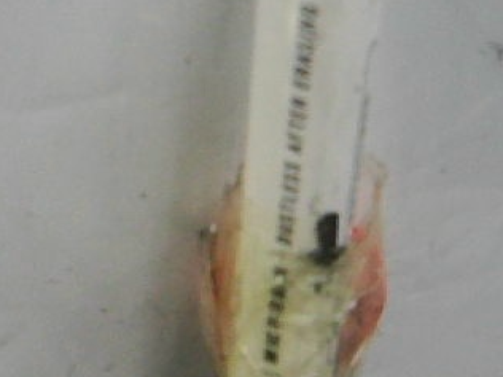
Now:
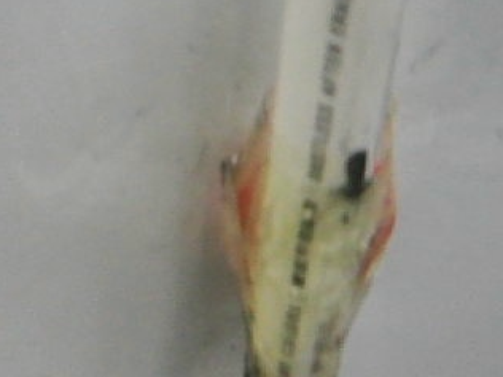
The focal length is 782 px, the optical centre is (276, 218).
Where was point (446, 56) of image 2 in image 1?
hidden
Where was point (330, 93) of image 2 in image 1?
moved
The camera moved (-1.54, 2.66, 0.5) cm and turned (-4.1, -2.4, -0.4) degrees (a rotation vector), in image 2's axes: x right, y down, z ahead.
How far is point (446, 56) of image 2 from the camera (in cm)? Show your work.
Match in image 1: hidden, so can't triangulate
Estimated depth: about 12.8 cm
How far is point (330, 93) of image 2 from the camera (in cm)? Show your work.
Match in image 1: it moved, so can't triangulate
Estimated depth: about 10.1 cm
